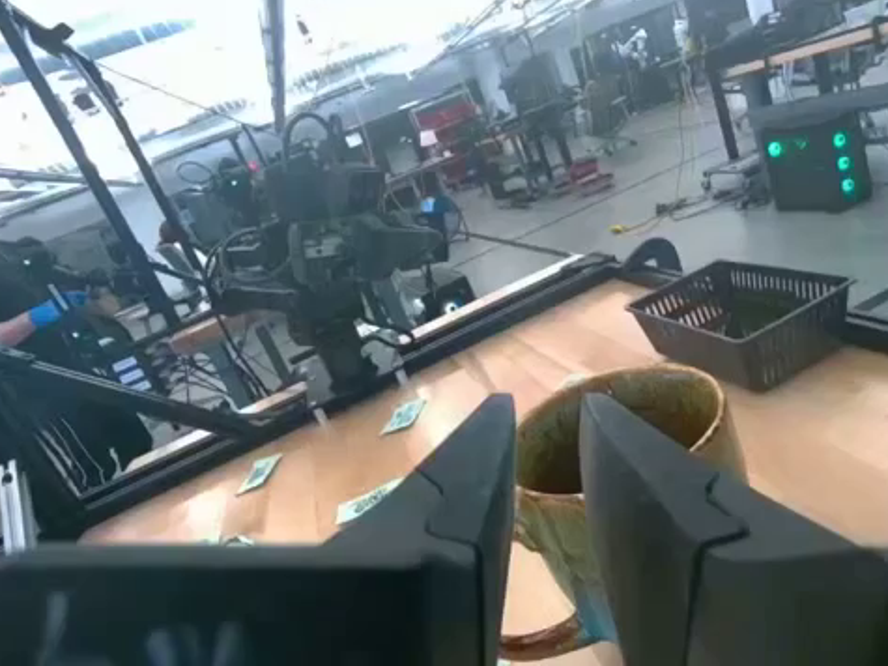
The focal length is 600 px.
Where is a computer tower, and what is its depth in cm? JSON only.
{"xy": [814, 150], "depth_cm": 331.1}
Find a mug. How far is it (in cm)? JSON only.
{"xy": [668, 393], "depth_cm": 29.2}
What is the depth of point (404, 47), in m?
4.381
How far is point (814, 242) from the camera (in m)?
3.142
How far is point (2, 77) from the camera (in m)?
3.158
